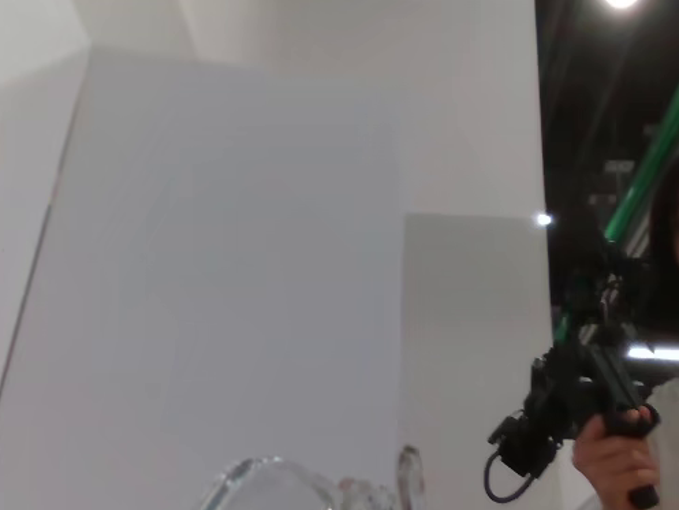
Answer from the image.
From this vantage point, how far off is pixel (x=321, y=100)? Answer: 39.8 inches
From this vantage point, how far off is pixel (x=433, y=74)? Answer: 87.4 inches
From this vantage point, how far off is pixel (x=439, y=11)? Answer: 91.2 inches
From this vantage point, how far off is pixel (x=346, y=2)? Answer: 91.8 inches
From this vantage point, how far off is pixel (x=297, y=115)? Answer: 39.3 inches
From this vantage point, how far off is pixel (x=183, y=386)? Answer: 33.2 inches
